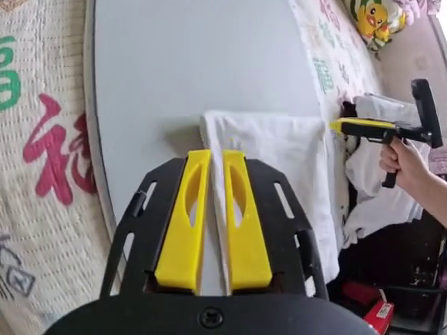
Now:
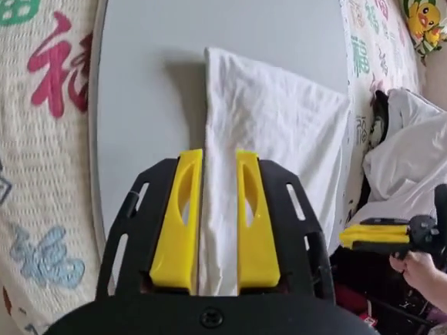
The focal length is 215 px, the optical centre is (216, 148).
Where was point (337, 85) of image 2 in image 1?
[311, 109]
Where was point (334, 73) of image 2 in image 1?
[306, 99]
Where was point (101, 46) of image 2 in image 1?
[98, 126]
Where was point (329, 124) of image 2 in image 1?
[312, 148]
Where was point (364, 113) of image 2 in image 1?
[336, 126]
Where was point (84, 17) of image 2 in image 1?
[72, 97]
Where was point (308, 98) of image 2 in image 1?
[292, 132]
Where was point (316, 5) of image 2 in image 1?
[279, 39]
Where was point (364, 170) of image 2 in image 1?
[348, 176]
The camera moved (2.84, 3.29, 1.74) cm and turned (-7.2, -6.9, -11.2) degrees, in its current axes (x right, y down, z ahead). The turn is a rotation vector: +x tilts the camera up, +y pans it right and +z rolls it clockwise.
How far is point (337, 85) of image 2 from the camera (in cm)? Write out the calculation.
Match in image 1: (311, 109)
Lens distortion: too large to triangulate
Depth: about 35.6 cm
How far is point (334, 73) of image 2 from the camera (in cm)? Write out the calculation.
Match in image 1: (306, 99)
Lens distortion: too large to triangulate
Depth: about 34.9 cm
